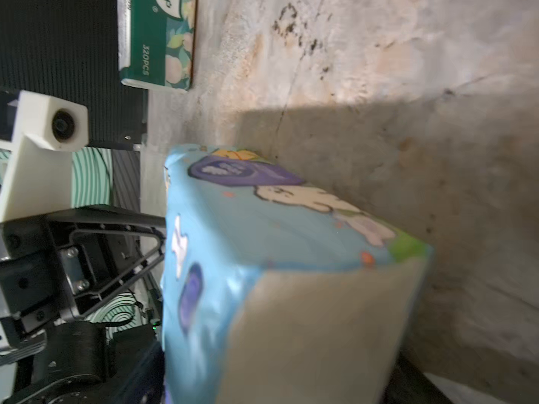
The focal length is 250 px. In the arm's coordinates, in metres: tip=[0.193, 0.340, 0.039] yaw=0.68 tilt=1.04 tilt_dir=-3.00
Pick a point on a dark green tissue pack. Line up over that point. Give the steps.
Dark green tissue pack: pixel (157, 37)
Where the gripper would land: (330, 330)
Offset right in the picture ≈ -0.165 m
Offset up in the picture ≈ 0.195 m
Picture right, in the arm's axes = (cos(yaw), sin(yaw)) = (cos(0.68), sin(0.68)) = (0.778, 0.629)
Picture up, in the arm's axes = (-sin(yaw), cos(yaw)) = (-0.629, 0.778)
Move = offset right × picture right + offset up × picture up = -0.165 × (0.778, 0.629) + 0.195 × (-0.629, 0.778) = (-0.251, 0.048) m
Goal = tip + move = (0.193, 0.340) + (-0.251, 0.048) = (-0.058, 0.388) m
Length of the move = √((-0.251)² + 0.048²) = 0.256 m
Lined up already (within 0.02 m)? 0.256 ≥ 0.02, so no
